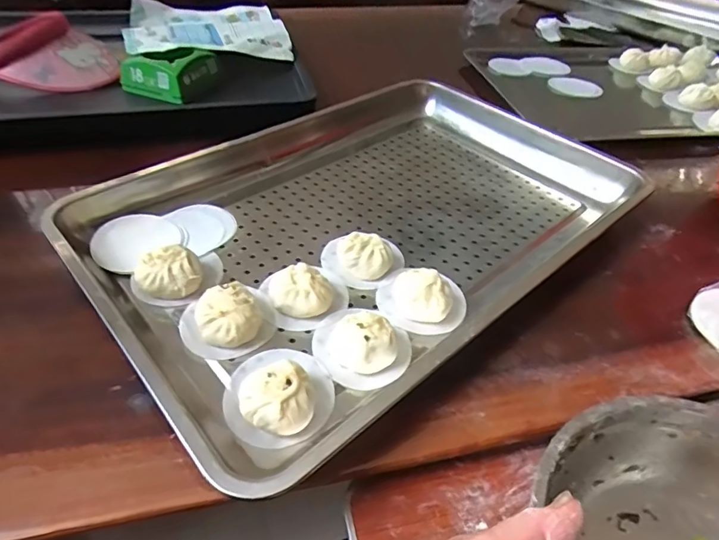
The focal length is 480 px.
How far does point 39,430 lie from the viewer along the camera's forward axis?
14.08 inches

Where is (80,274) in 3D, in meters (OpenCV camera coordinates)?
(-0.248, 0.004, 0.422)

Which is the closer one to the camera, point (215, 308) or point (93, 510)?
point (93, 510)

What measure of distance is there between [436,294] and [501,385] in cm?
9.5

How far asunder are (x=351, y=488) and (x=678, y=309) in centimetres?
37.3

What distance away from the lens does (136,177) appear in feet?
1.64

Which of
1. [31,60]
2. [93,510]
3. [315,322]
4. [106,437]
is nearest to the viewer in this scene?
[93,510]

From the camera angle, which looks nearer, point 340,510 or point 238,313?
point 340,510

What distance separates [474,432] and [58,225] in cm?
43.2

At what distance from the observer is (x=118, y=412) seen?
14.50 inches

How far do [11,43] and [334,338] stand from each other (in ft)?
2.02

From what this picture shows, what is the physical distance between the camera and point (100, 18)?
0.79 meters

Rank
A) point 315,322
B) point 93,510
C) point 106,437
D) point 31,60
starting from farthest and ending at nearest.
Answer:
point 31,60
point 315,322
point 106,437
point 93,510

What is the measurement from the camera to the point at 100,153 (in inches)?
23.54

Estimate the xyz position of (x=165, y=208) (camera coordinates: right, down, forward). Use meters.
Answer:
(-0.212, -0.067, 0.519)

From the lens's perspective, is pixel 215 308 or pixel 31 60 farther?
pixel 31 60

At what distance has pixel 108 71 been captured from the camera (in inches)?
26.70

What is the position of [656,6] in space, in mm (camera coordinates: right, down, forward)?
(903, -798, 1446)

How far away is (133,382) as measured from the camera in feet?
1.27

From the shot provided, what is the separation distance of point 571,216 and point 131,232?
1.645ft

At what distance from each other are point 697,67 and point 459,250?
2.485 ft

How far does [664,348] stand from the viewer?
44.8 cm

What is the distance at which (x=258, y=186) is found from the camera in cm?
60.1
